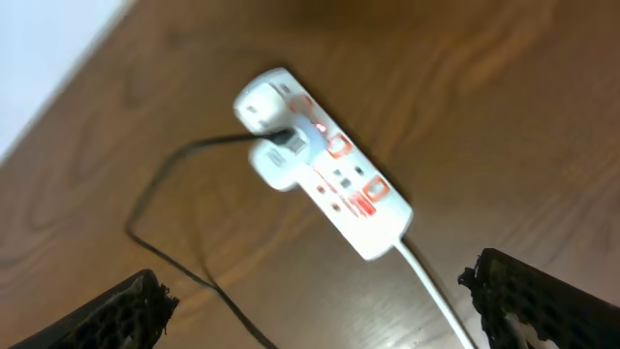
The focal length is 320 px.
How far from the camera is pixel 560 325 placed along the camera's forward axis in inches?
2.50

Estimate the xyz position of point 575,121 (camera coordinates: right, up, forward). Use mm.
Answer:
(233, 44, 270)

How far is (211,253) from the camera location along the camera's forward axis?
1.201ft

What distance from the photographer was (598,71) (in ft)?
0.868

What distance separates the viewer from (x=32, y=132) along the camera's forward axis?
43.2 centimetres

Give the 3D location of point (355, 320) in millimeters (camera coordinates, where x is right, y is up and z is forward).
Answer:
(50, -153, 326)

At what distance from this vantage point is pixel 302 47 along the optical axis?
329 millimetres

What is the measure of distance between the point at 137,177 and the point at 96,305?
35.9 cm

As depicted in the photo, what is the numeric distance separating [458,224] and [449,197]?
0.088ft

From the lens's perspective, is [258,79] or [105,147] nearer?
[258,79]

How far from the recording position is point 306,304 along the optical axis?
13.33 inches

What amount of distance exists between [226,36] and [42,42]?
8.43 inches

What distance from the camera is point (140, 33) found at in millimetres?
380

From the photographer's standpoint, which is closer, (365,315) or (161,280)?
(365,315)

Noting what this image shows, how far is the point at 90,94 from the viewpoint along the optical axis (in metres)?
0.404

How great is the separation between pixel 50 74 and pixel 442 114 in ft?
1.545

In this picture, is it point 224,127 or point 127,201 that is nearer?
point 224,127

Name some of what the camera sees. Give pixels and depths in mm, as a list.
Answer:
- socket (334, 173): 301 mm
